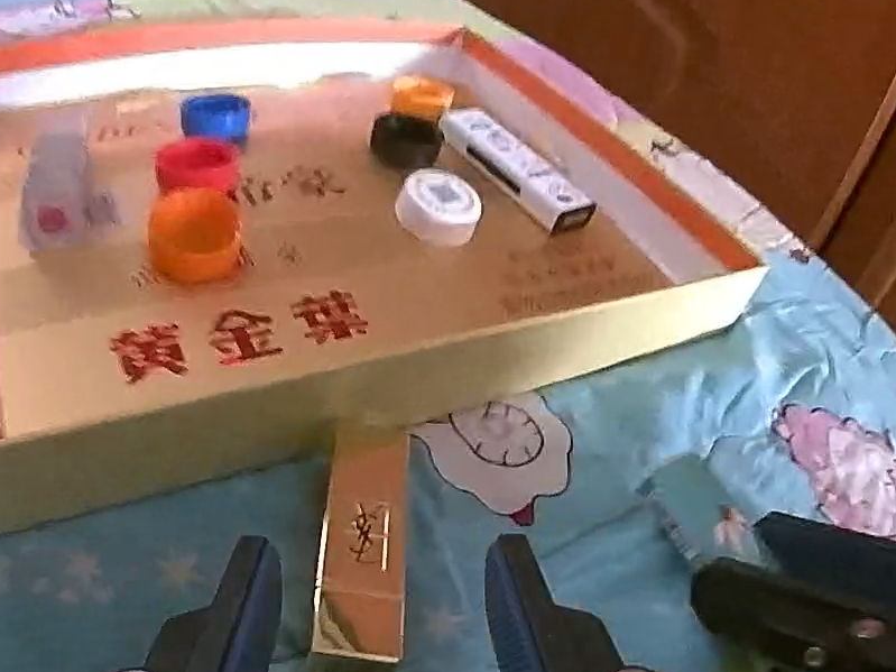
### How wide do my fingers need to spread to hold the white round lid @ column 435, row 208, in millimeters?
Looks like 30 millimeters.

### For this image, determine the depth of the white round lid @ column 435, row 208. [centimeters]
Looks like 24 centimeters.

